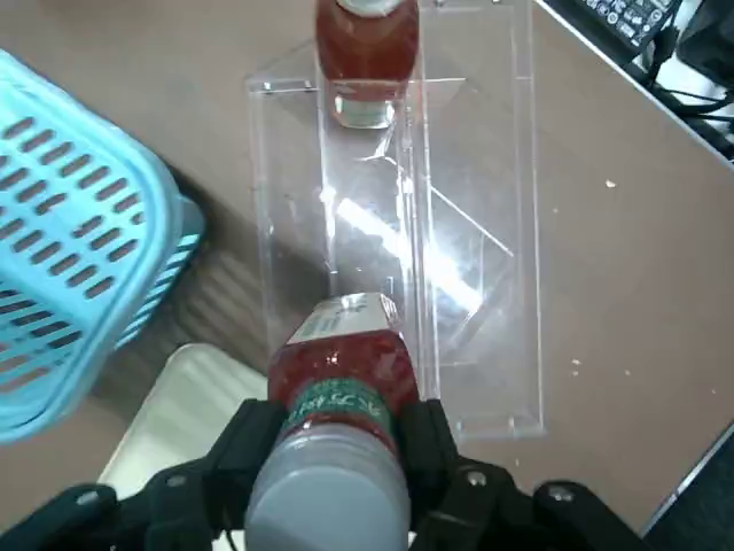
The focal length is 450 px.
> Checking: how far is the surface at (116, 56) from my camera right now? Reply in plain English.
449 mm or so.
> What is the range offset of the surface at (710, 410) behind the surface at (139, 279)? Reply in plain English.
The gap is 209 mm.
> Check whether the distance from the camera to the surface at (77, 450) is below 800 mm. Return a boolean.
true
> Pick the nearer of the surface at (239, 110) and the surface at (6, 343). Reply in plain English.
The surface at (6, 343) is closer to the camera.
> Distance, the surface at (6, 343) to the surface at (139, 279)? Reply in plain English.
My estimate is 183 mm.
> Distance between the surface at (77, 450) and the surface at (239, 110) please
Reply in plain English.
My estimate is 407 mm.
